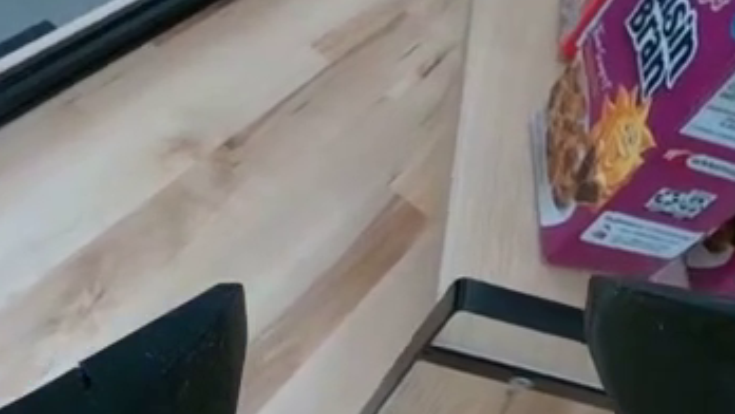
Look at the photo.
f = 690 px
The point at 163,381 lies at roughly 7.4 cm from the camera.
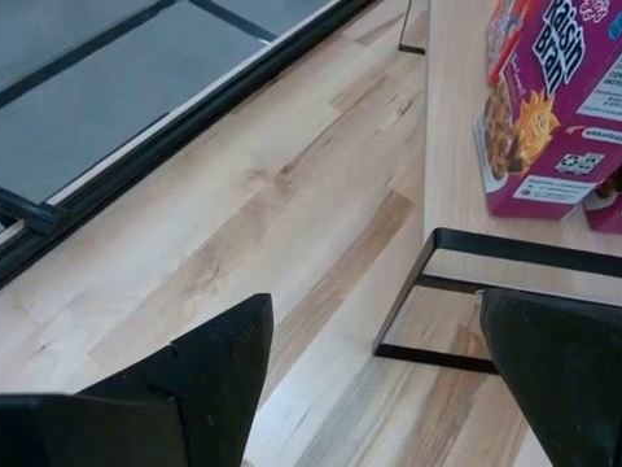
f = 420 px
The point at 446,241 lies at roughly 18.9 cm from the camera.
